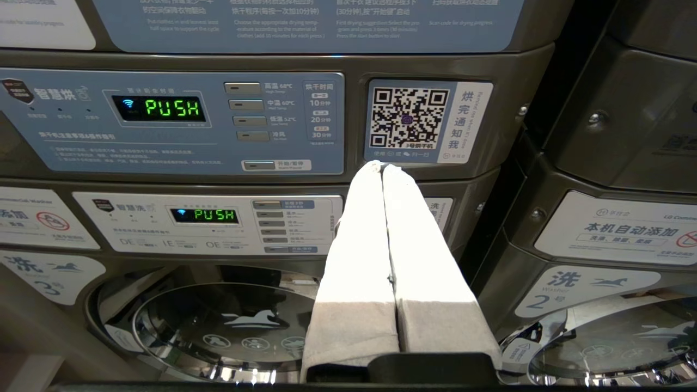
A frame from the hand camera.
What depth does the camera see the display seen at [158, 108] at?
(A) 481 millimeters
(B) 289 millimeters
(B)

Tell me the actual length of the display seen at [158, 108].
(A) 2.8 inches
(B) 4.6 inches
(A)

